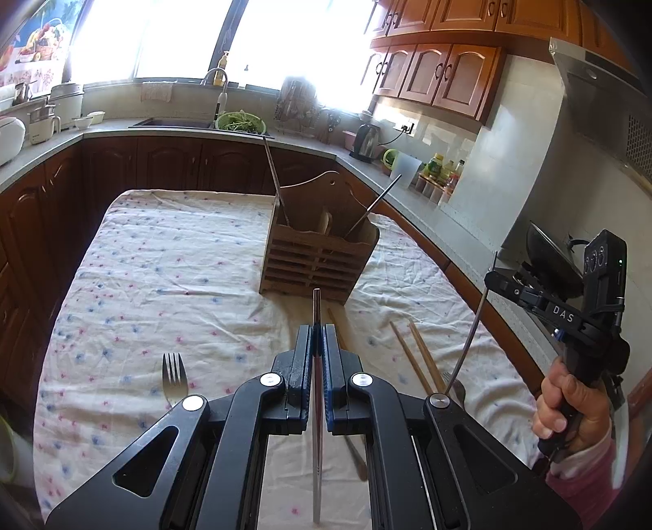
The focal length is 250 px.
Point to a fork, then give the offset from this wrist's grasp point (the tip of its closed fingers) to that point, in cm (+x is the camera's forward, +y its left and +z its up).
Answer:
[173,373], offset (9.2, 15.0, -7.9)

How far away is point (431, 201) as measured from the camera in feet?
3.633

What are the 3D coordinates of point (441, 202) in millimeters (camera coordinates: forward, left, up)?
(1058, -605, 309)

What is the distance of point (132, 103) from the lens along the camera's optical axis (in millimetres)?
1086

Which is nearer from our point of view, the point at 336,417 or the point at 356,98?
the point at 336,417

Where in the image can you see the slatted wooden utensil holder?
[314, 265]

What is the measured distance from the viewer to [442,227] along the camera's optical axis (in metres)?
0.799

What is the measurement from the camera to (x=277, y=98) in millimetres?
1390

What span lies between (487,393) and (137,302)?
1.850 feet

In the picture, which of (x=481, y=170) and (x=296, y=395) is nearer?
(x=296, y=395)

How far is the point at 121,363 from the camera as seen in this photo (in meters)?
0.205

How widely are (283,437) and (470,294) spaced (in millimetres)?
596

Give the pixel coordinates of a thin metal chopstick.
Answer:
(317, 304)

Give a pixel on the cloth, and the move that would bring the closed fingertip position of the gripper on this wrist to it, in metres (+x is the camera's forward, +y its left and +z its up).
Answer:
[163, 277], offset (0.198, 0.223, 0.019)

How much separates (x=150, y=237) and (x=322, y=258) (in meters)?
0.316

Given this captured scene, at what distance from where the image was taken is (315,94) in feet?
4.546

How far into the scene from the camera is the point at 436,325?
43.1 cm

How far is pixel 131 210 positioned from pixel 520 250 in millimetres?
1280

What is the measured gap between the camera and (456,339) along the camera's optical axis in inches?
16.27

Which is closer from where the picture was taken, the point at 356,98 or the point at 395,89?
the point at 395,89

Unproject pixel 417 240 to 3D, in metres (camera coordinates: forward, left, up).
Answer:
(0.789, -0.349, 0.090)
